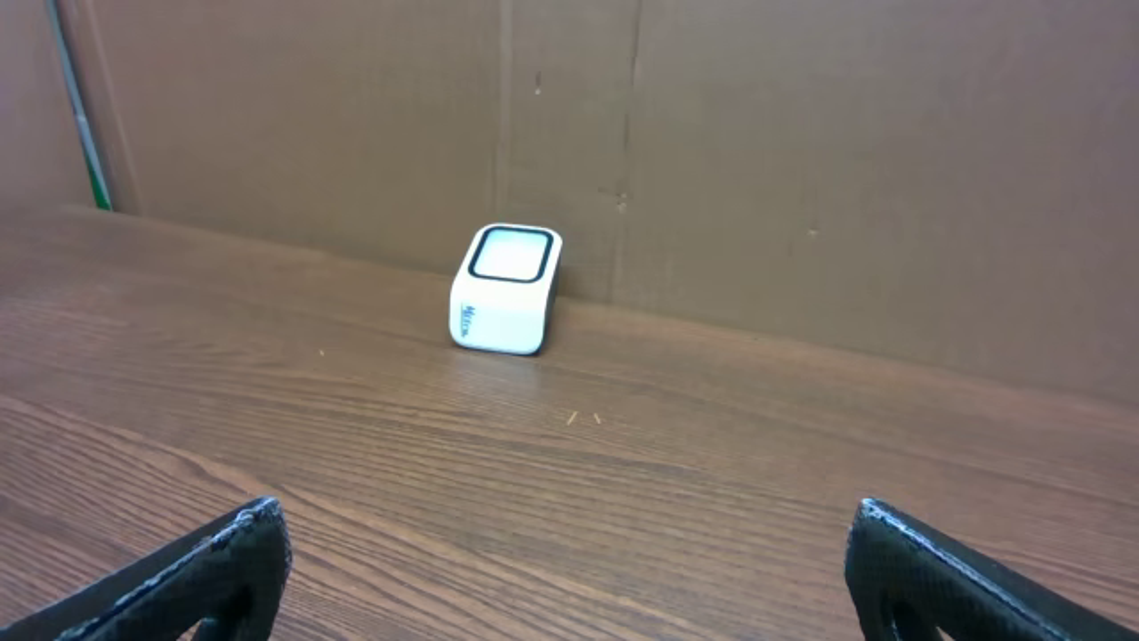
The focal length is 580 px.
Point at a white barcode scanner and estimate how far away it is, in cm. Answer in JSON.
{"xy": [504, 287], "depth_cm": 52.7}
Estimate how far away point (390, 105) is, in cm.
67.5
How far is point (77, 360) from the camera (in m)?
0.483
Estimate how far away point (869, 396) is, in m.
0.508
